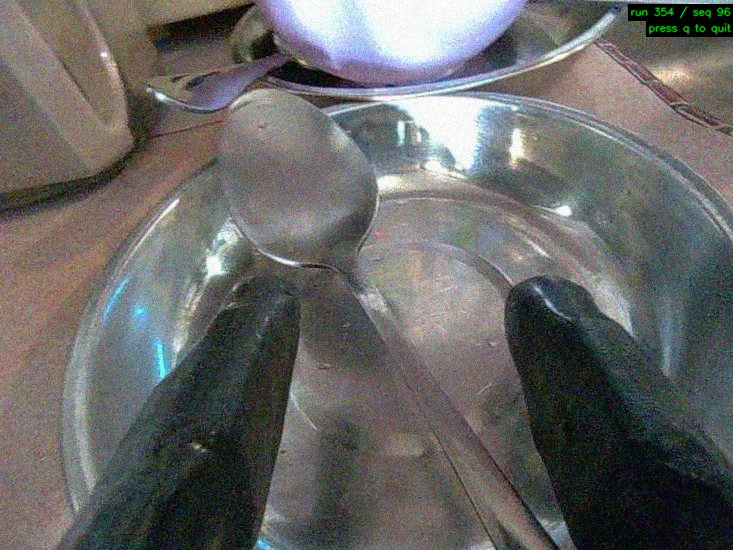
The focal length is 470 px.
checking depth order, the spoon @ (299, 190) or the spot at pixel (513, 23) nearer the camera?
The spoon @ (299, 190) sits closer.
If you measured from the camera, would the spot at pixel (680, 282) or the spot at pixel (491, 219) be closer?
Looks like the spot at pixel (680, 282).
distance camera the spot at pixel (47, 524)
Approximately 12.4cm.
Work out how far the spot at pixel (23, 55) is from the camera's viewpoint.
I'd estimate 17.0cm.
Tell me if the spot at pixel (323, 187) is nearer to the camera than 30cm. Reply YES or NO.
YES
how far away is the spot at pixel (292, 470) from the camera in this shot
I'd estimate 11.8cm.
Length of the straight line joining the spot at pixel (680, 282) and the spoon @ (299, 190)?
Approximately 11.3cm.
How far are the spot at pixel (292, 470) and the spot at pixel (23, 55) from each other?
Roughly 17.7cm.
